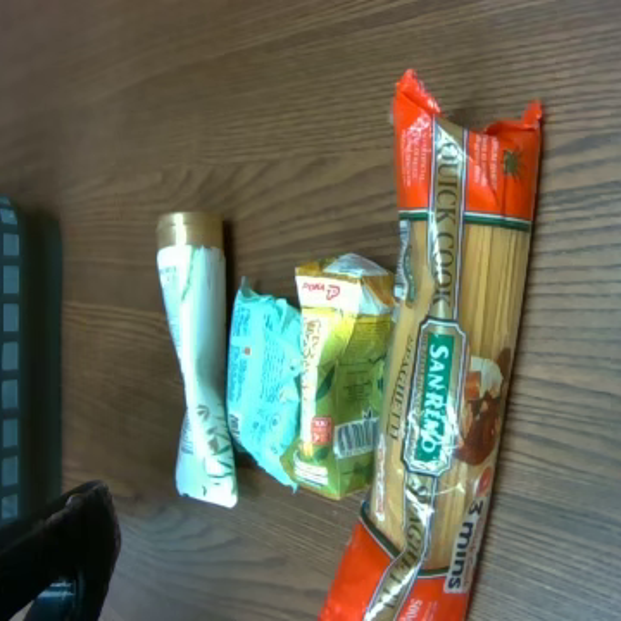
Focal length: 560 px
Coming at the white tube from the side nearest the gripper: is that from the right or left in the image?
=> Right
Rotate the picture 90 degrees clockwise: which edge, top or bottom, is the white tube now closer to?
=> Top
